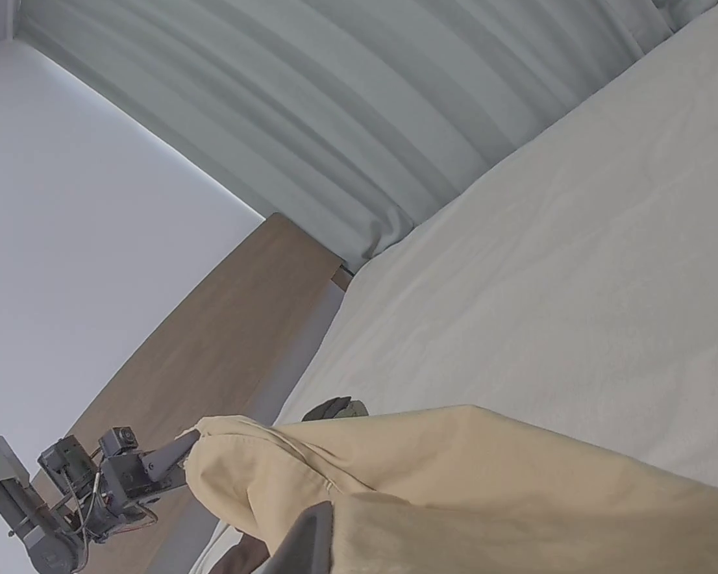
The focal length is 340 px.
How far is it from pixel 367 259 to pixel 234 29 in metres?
1.07

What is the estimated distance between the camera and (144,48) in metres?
1.12

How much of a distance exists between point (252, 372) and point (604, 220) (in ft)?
3.42

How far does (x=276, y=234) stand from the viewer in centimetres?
145.1

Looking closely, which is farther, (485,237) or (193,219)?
(193,219)

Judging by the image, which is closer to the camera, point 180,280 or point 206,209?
point 180,280

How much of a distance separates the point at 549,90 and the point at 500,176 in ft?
1.03

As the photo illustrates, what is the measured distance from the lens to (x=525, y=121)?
97.9 cm

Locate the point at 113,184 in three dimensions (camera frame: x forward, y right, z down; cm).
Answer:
(119.5, -101.7, -46.0)

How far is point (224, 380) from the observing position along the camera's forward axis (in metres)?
1.01

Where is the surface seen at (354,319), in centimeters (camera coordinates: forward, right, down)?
(109.2, -1.3, 10.4)

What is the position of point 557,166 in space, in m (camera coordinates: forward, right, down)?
(0.697, 0.449, -0.280)

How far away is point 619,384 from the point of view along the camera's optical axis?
0.26 metres

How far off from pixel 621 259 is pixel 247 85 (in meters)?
1.34

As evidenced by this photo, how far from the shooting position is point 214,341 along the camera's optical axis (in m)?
1.06

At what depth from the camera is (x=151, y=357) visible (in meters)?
0.92

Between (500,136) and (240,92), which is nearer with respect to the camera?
(500,136)

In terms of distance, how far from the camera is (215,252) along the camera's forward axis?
4.381 ft

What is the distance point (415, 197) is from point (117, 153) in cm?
131.7

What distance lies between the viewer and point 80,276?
0.97 metres

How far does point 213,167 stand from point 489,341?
1.43 m
